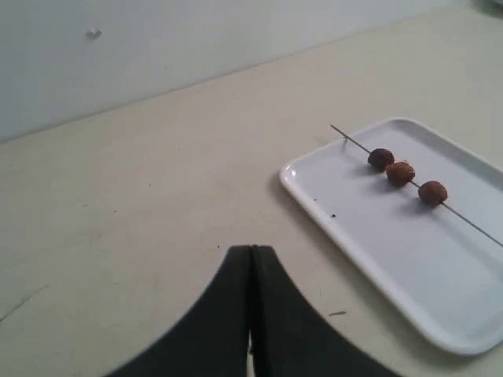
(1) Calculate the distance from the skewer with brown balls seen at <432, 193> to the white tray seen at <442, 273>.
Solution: I'd say 8.1 centimeters.
